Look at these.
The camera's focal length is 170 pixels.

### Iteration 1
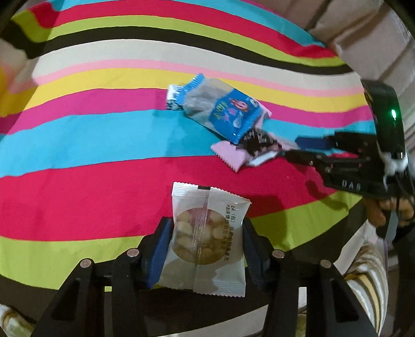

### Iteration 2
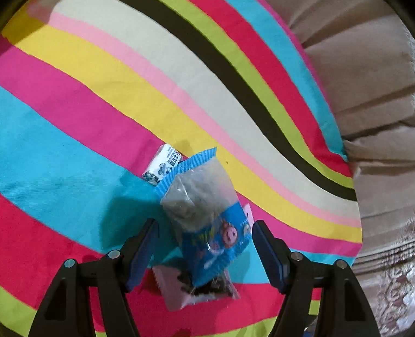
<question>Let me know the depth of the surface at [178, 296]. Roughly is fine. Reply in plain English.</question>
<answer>Around 9 centimeters.</answer>
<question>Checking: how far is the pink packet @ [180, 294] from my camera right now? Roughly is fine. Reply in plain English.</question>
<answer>Its depth is about 9 centimeters.</answer>
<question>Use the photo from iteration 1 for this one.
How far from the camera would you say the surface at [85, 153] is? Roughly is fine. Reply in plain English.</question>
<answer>Estimated at 13 centimeters.</answer>
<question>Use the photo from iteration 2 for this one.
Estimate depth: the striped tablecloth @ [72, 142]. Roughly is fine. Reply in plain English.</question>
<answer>Close to 9 centimeters.</answer>
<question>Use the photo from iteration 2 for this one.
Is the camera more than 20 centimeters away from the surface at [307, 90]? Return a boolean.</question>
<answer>True</answer>
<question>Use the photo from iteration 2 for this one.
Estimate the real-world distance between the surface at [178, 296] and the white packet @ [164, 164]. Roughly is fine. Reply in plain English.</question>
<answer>Approximately 10 centimeters.</answer>
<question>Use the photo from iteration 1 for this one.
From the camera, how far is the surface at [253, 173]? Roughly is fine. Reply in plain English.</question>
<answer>It's about 17 centimeters away.</answer>
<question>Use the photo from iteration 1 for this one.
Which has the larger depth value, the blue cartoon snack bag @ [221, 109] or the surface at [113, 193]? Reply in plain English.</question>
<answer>The blue cartoon snack bag @ [221, 109] is further.</answer>
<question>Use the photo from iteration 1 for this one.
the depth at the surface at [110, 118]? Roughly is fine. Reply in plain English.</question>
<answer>The depth is 15 centimeters.</answer>
